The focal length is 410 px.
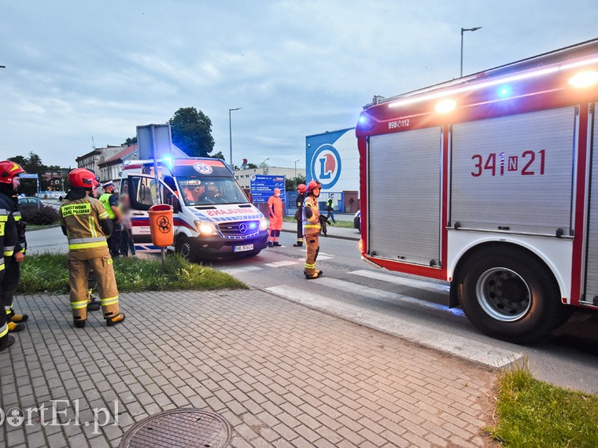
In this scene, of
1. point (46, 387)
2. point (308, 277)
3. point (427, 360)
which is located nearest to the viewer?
point (46, 387)

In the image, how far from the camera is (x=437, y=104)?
519 centimetres

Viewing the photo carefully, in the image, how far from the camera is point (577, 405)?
119 inches

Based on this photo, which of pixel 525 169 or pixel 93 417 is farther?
pixel 525 169

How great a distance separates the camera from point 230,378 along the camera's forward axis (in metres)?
3.67

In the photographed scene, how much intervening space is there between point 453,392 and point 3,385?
384 centimetres

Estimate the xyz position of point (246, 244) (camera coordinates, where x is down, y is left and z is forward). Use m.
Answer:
(0.49, 1.27, 9.87)

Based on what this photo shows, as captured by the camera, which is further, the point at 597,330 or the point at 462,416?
the point at 597,330

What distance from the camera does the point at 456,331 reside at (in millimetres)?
5119

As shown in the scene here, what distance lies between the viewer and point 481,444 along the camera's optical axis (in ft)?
8.95

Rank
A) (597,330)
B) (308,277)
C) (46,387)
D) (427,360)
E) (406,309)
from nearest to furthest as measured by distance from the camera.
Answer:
(46,387)
(427,360)
(597,330)
(406,309)
(308,277)

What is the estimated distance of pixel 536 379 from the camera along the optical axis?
3612 millimetres

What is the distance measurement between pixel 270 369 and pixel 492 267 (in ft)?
9.31

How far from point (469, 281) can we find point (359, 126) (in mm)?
2800

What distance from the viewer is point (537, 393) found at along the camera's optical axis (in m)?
3.25

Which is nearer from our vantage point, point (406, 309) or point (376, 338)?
point (376, 338)

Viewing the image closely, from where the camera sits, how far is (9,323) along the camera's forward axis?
4780 mm

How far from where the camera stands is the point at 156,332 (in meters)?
4.87

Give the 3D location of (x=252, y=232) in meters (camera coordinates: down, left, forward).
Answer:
(0.20, 1.15, 9.97)

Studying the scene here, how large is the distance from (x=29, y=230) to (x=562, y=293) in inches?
926

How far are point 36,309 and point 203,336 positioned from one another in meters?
2.82

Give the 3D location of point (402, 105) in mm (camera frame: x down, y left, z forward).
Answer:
(-1640, -1434, 5625)

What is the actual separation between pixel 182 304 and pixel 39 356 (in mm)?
2235
